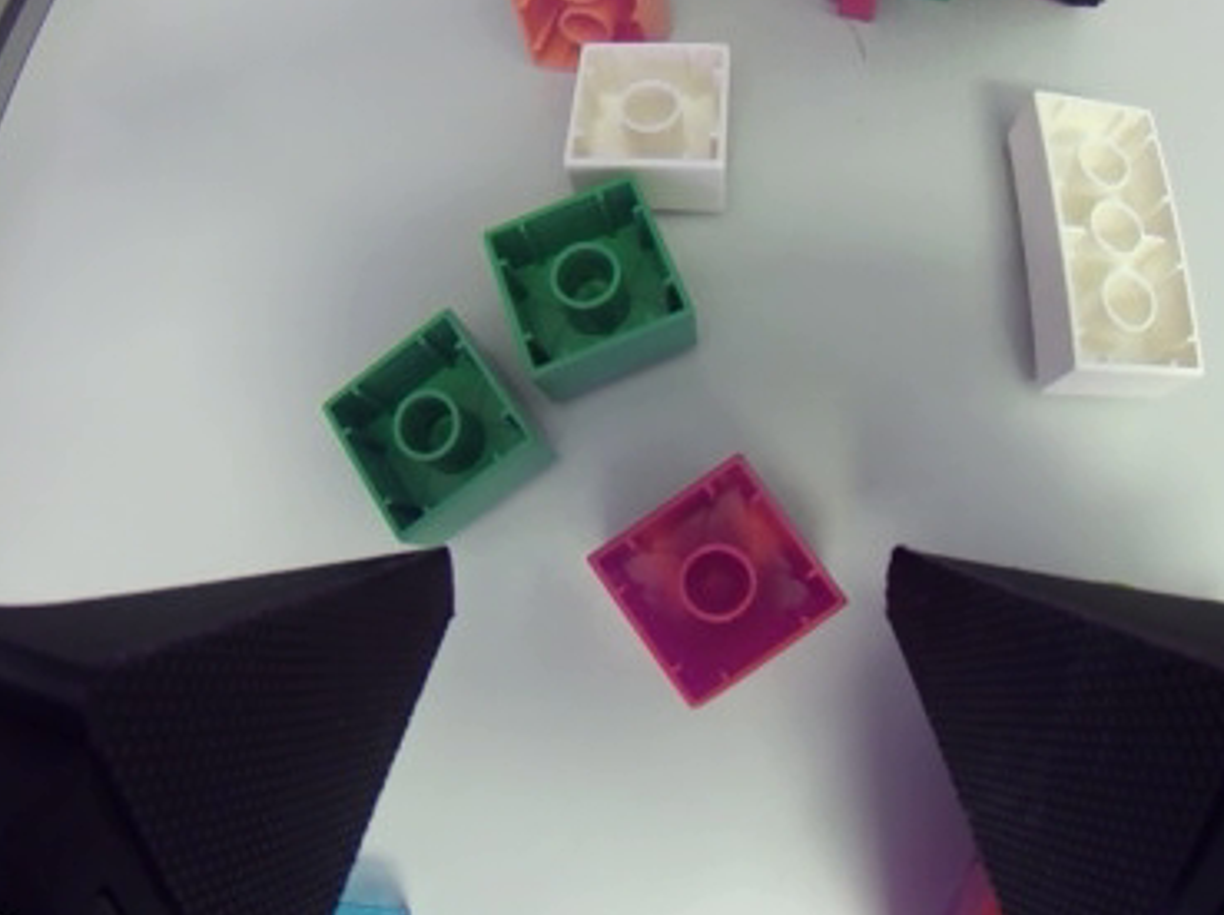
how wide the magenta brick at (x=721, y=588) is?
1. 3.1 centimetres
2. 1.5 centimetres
1.
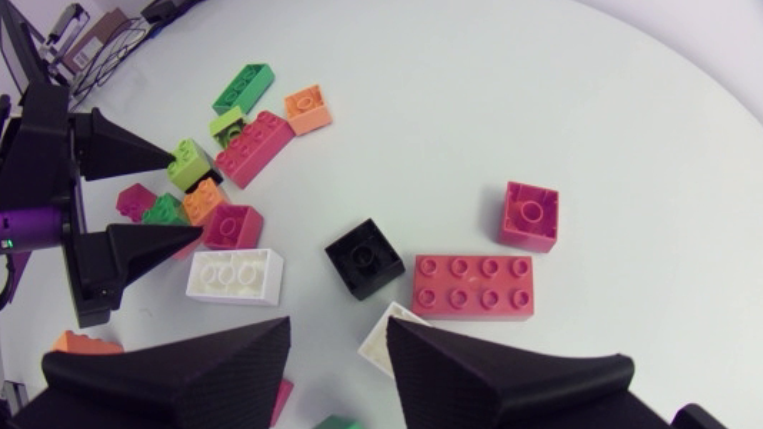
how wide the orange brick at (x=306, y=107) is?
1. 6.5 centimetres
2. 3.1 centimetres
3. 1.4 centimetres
2.
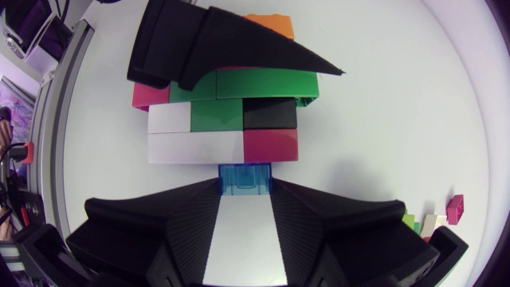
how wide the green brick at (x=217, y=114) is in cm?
1.8 centimetres.
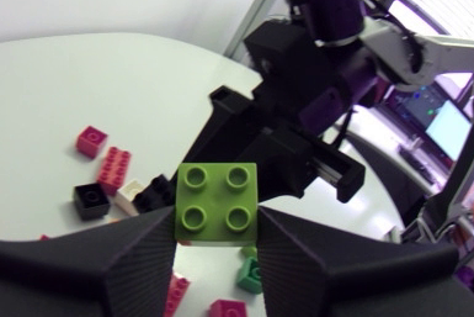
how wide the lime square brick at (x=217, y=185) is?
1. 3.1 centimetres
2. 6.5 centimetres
1.
